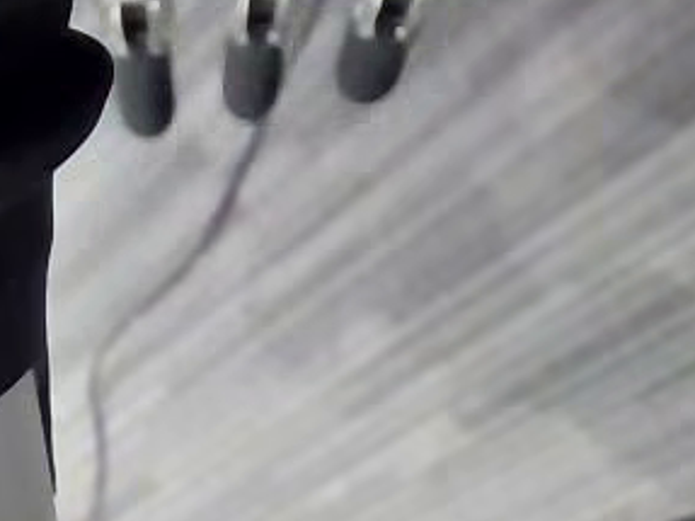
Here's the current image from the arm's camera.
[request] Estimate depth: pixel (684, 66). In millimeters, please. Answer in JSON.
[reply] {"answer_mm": 583}
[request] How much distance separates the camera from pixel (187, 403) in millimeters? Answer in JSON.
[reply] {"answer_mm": 781}
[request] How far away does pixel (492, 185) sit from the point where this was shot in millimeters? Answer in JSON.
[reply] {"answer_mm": 642}
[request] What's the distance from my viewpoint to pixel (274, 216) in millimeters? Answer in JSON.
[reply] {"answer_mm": 726}
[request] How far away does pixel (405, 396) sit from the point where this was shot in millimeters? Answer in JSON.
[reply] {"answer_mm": 687}
